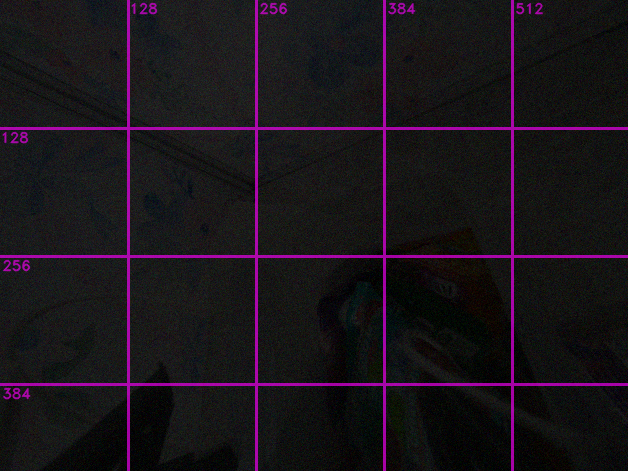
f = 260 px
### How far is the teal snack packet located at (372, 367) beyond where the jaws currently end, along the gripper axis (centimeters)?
~6.0 cm

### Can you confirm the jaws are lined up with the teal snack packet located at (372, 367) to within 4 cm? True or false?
false

